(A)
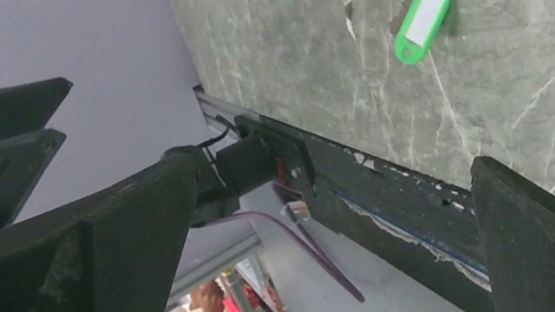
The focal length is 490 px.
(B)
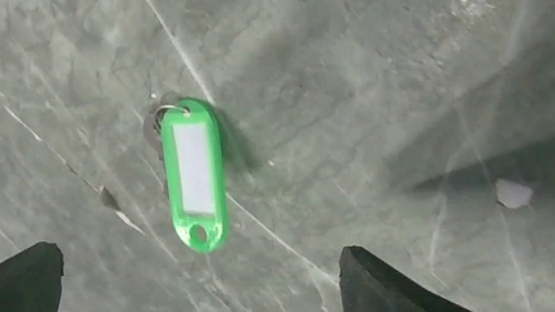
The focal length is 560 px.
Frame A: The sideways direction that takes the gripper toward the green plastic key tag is right.
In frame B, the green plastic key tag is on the left.
